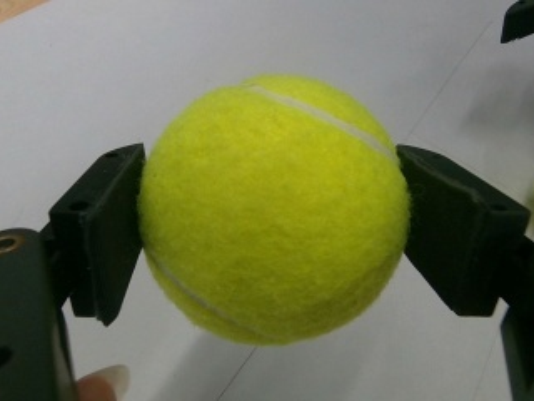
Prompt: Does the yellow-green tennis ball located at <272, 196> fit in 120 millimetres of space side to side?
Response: Yes.

